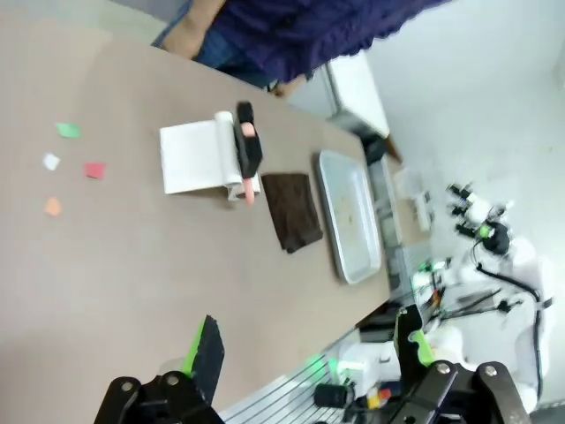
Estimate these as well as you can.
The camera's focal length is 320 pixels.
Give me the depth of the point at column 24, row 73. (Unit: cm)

The depth is 27.8 cm.

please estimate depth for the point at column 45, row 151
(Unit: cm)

The depth is 29.8 cm.

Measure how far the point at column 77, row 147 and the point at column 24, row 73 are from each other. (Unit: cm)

That's roughly 12.7 cm.

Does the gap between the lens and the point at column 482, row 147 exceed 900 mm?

yes

